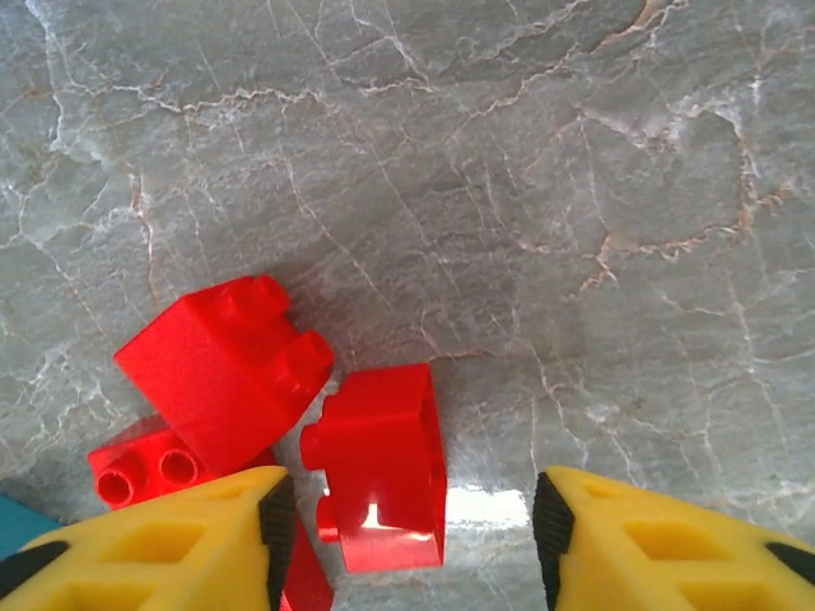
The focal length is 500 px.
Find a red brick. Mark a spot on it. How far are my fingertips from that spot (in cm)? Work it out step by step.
Where the fingertips would meet: at (414, 488), depth ≈ 9.3 cm
Red brick: at (382, 465), depth ≈ 9.0 cm
Forward = object depth - fingertip depth = 9.0 - 9.3 = -0.3 cm
Right of the fingertips ≈ -0.6 cm
Down from the fingertips ≈ -0.5 cm
Distance = √(forward² + right² + down²) = √((-0.3)² + (-0.6)² + (-0.5)²) = 0.8 cm
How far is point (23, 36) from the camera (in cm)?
11.4
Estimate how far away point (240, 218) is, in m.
0.117
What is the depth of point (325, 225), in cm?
11.6
